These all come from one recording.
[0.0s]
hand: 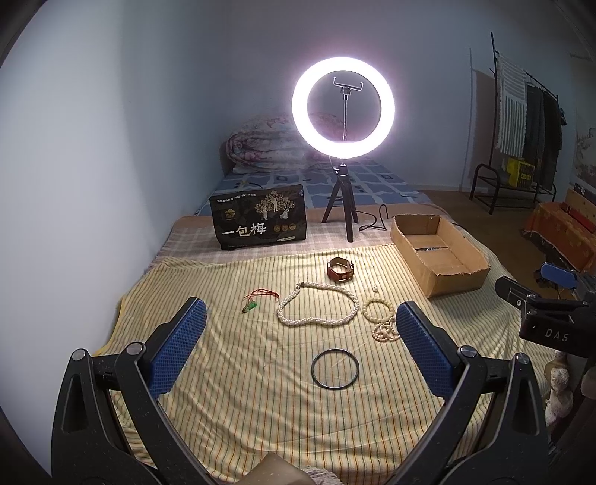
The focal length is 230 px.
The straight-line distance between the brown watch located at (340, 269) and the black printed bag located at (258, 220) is 0.24 meters.
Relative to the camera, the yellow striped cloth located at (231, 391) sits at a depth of 0.27 meters.
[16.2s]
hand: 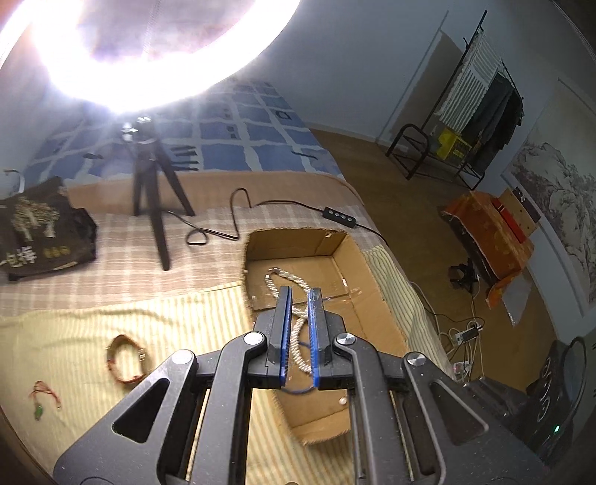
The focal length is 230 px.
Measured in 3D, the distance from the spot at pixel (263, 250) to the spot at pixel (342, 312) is 0.15 meters.
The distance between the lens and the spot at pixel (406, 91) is 1.56 meters.
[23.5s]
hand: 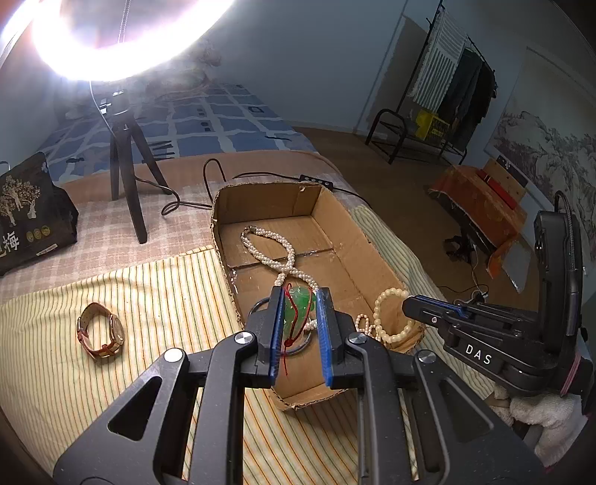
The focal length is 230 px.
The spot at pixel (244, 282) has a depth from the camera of 0.26 meters.
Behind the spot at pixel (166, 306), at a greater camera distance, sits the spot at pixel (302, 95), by 1.32 meters.
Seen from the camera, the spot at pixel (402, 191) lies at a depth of 1.37 meters.
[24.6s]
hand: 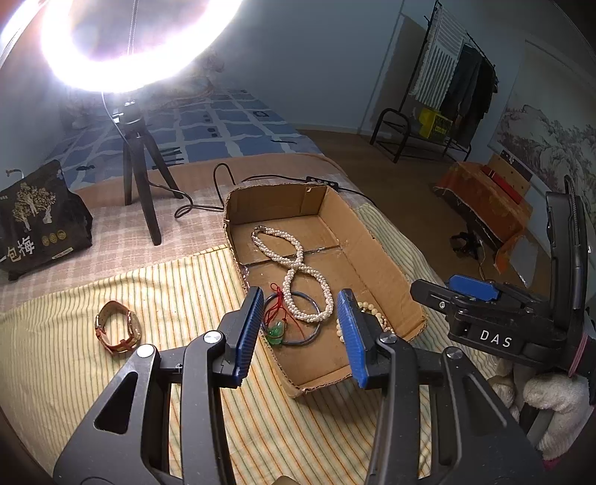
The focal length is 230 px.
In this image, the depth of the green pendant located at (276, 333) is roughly 0.23 meters.
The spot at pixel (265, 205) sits 0.34 meters from the camera.
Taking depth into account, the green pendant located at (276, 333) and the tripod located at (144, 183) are 0.26 meters apart.
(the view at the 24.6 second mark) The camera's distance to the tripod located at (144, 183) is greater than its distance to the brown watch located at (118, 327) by 0.07 meters.
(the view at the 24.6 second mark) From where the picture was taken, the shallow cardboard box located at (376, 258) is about 0.29 meters away.
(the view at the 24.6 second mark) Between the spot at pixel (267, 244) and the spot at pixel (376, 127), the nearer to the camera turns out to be the spot at pixel (267, 244).
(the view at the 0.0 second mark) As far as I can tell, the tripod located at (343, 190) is 0.60 meters from the camera.
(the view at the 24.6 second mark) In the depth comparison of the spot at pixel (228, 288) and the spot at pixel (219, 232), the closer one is the spot at pixel (228, 288).
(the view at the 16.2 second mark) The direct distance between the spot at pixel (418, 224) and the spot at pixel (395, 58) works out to 1.32 meters.
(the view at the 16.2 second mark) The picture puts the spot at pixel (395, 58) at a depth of 1.29 meters.
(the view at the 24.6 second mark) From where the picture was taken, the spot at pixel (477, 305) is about 0.11 meters away.
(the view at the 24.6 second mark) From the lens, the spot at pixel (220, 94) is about 1.06 meters away.
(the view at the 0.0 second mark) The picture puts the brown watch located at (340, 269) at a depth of 0.50 meters.
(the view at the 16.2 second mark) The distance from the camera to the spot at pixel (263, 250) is 0.33 meters.
